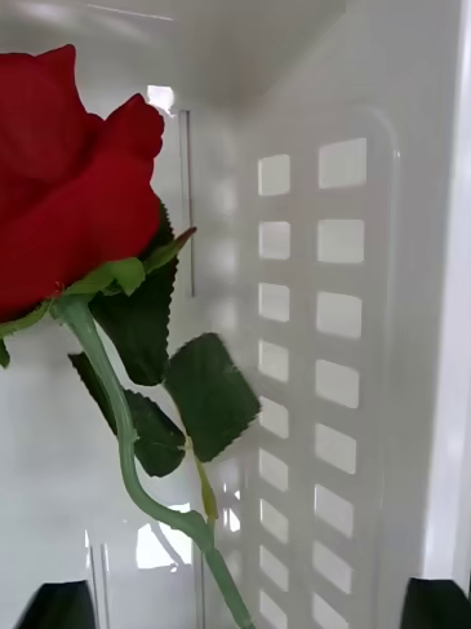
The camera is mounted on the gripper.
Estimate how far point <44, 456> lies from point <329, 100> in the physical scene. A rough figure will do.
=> 16 centimeters
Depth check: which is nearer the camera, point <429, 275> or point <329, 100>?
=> point <429, 275>
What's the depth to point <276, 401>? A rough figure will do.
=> 21 centimeters
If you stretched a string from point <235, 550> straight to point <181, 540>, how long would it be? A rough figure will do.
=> 3 centimeters
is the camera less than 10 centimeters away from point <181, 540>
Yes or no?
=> no
